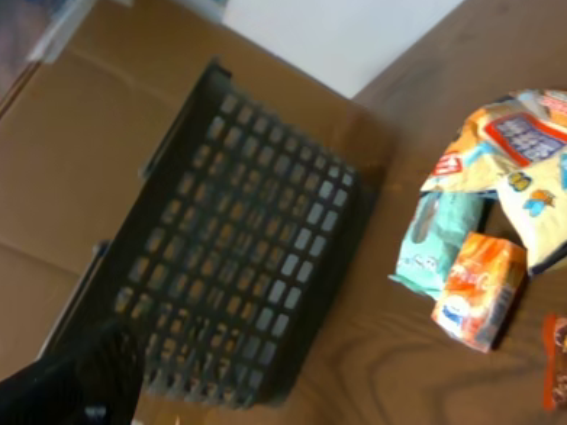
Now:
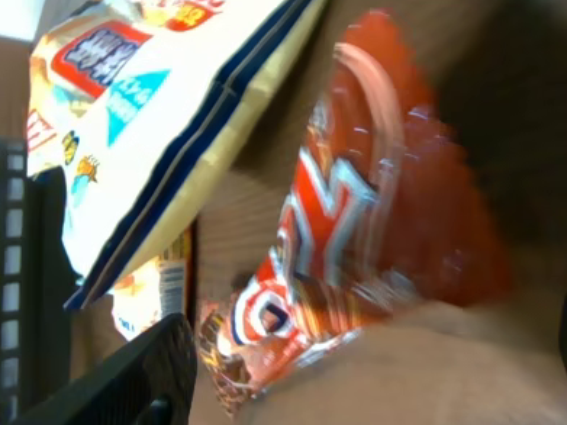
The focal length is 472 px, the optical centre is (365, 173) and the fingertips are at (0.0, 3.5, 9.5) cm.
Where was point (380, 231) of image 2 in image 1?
out of view
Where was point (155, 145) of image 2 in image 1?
out of view
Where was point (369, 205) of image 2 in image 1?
out of view
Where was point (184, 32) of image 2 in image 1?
out of view
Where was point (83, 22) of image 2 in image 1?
[505, 108]
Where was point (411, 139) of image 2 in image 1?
out of view
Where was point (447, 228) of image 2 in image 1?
out of view
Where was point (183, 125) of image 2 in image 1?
out of view
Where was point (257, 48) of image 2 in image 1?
out of view
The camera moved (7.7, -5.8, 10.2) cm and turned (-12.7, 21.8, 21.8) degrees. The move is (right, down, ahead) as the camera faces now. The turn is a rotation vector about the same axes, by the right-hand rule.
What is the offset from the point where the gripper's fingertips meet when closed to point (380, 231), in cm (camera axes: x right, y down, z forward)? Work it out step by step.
Match in image 1: out of view, so can't triangulate
Depth by eye ≈ 8.1 cm
Right of the camera = (x − centre x) × depth / focal length = (380 − 365) × 8.1 / 472 = 0.3 cm
Down from the camera = (y − centre y) × depth / focal length = (231 − 173) × 8.1 / 472 = 1.0 cm
From the fingertips = (right, down, depth) − fingertips = (0.3, 1.0, 8.1) − (0.0, 3.5, 9.5) = (0.3, -2.5, -1.4) cm
If I closed now, would that point be between the fingertips? no
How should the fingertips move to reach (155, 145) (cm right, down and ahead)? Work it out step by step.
Match in image 1: out of view, so can't triangulate
Depth by eye ≈ 14.4 cm
Right of the camera = (x − centre x) × depth / focal length = (155 − 365) × 14.4 / 472 = -6.4 cm
Down from the camera = (y − centre y) × depth / focal length = (145 − 173) × 14.4 / 472 = -0.9 cm
From the fingertips = (right, down, depth) − fingertips = (-6.4, -0.9, 14.4) − (0.0, 3.5, 9.5) = (-6.4, -4.4, 4.9) cm
If I closed now, would that point be between the fingertips? no
